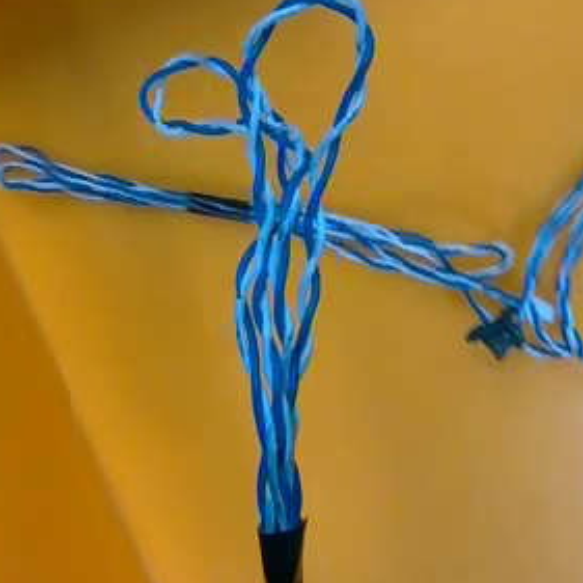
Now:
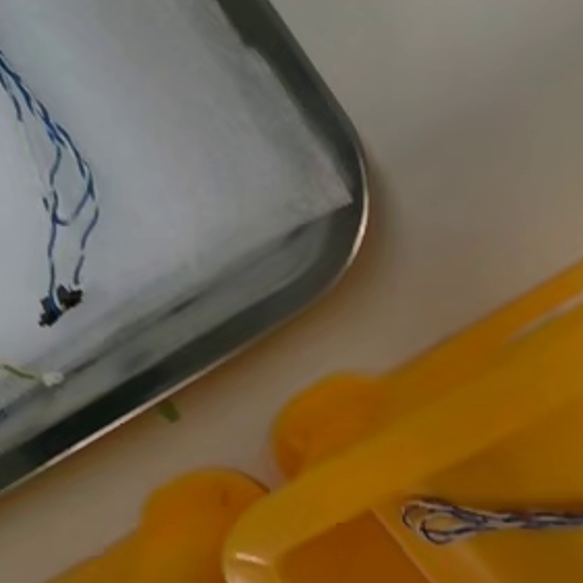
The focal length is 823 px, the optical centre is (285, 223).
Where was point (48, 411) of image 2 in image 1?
out of view
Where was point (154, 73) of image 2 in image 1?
out of view
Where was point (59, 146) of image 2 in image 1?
out of view
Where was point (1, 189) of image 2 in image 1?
out of view
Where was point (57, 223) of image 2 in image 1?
out of view
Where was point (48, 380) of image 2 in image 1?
out of view
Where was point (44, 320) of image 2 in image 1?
out of view
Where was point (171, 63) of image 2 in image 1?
out of view
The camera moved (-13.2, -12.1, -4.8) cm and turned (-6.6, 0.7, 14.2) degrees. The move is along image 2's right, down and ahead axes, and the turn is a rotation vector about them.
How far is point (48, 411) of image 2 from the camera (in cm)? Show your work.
In image 1: out of view, so can't triangulate
Depth by eye: about 25.4 cm
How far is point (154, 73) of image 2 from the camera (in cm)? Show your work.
In image 1: out of view, so can't triangulate
Depth by eye: about 23.9 cm
